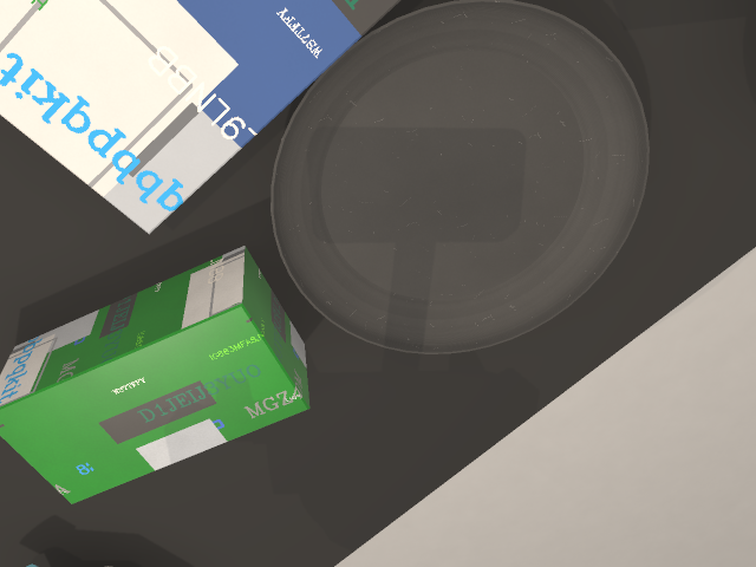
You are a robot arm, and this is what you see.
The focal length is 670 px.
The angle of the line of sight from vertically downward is 33°.
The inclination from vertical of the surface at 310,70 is 90°.
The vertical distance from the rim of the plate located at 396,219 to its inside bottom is 0.015 m.
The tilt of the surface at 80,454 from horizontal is 0°.
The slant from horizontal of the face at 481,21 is 31°.
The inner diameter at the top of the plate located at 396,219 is 0.154 m.
